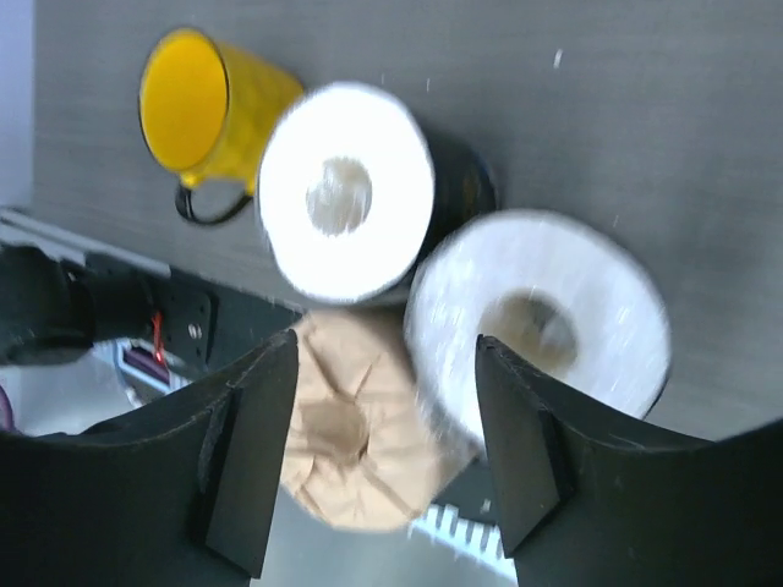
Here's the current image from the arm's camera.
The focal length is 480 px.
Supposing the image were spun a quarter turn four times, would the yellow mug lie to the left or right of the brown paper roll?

left

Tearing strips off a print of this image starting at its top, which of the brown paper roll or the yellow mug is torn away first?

the yellow mug

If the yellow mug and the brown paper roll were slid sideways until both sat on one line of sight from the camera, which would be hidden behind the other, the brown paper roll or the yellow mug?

the yellow mug

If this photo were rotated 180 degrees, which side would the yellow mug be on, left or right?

right

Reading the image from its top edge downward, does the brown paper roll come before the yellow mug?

no

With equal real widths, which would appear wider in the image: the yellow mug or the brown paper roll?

the brown paper roll

